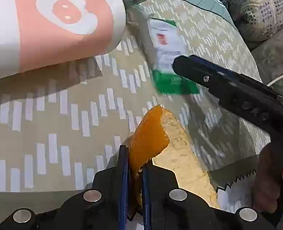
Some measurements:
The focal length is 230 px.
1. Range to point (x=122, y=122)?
0.148 m
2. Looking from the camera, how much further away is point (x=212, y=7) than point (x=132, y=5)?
0.192 m
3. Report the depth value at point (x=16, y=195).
0.087 m
